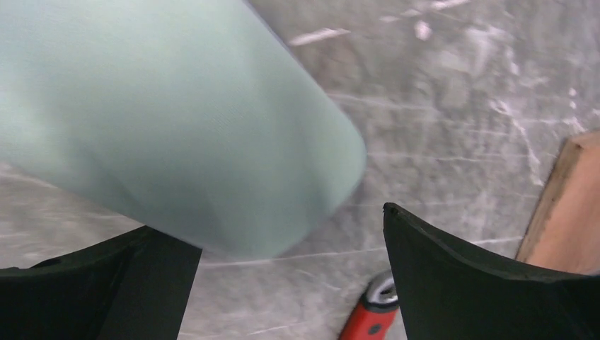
Along the approach direction, how far must the gripper still advance to reach the case seen at x=163, y=120 (m)?
0.008 m
How far left/right must the TCP travel to sit in line with the case seen at x=163, y=120 (m)?
Left: 0.049 m
